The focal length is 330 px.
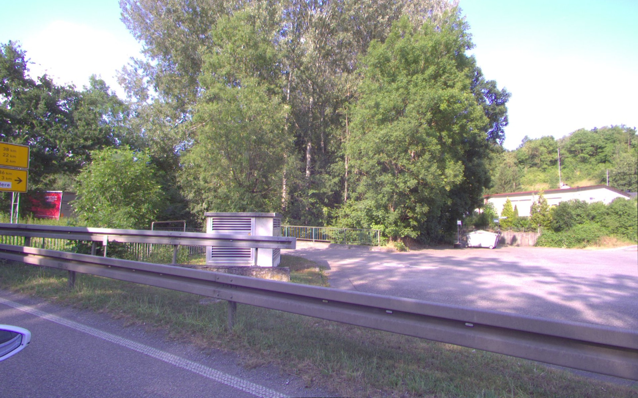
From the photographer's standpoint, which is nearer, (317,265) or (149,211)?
(317,265)

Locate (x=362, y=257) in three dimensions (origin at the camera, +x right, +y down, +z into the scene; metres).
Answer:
(2.20, 2.59, 16.71)

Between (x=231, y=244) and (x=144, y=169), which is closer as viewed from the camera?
(x=231, y=244)

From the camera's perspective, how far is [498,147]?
2641cm

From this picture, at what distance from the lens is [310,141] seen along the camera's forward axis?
28800mm

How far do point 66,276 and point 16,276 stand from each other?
2.79 ft

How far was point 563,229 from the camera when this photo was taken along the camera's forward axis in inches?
1505

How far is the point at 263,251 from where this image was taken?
32.5 feet

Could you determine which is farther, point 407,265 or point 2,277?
point 407,265

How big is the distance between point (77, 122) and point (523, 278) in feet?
90.8

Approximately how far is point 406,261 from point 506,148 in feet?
57.0

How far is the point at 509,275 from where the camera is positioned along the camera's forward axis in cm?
1194

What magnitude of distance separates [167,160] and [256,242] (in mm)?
27374

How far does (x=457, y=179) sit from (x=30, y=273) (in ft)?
64.0

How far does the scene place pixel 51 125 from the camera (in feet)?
69.4

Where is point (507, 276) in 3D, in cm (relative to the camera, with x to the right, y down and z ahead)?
(677, 248, 1176)

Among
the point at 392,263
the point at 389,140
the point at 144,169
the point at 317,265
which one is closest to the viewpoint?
the point at 317,265

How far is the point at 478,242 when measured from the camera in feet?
86.7

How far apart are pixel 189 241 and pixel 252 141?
18.5ft

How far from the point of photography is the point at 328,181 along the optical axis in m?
30.3

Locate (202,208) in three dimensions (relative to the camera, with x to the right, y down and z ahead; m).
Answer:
(-9.87, 0.28, 27.42)

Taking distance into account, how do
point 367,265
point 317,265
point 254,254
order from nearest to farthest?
point 254,254
point 317,265
point 367,265

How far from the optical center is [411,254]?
61.0 ft
